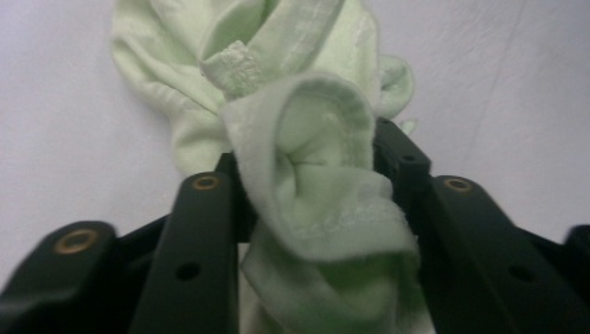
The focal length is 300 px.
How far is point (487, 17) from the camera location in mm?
152

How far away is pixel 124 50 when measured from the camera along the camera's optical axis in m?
0.10

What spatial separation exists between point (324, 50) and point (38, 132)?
0.368 feet

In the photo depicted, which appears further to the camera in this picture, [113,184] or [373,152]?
[113,184]

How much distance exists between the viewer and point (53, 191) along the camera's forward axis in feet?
0.36

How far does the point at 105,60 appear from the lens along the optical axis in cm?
12.3

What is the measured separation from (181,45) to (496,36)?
15.0 cm

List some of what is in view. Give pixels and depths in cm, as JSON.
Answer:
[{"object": "pale green cloth", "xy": [306, 160], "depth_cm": 9.1}]

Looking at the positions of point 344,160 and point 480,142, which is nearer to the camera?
point 344,160

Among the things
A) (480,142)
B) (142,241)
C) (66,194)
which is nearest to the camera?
(142,241)

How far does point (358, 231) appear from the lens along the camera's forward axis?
0.07 m

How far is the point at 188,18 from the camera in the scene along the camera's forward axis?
0.348 ft

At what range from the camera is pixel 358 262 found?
7.5 cm

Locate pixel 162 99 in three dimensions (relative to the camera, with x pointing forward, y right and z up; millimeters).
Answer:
(102, -45, 23)

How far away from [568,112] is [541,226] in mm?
60

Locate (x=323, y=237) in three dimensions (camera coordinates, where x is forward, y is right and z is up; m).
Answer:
(0.073, 0.007, -0.017)

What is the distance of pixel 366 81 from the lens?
3.98 inches
